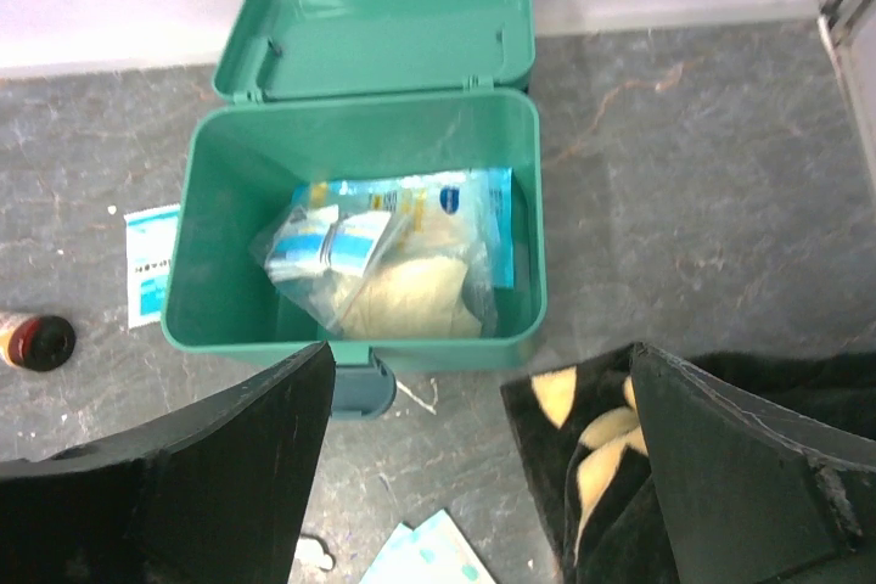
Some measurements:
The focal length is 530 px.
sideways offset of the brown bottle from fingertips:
Left by 34.3 centimeters.
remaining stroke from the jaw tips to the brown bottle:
13.5 centimeters.
